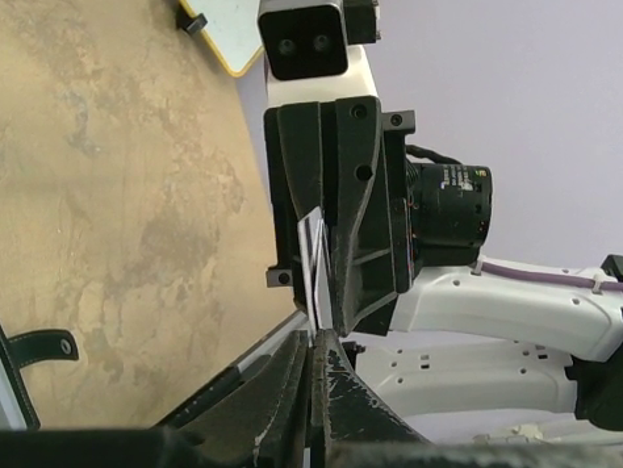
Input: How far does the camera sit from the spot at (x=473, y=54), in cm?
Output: 70.9 centimeters.
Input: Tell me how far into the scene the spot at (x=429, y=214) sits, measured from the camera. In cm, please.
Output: 32.9 centimeters.
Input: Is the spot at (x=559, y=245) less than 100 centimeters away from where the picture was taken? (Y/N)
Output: Y.
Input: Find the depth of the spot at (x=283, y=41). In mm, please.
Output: 261 millimeters.
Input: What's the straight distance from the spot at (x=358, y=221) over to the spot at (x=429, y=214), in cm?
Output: 11.9 centimeters.
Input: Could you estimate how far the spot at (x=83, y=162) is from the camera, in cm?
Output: 43.9 centimeters.
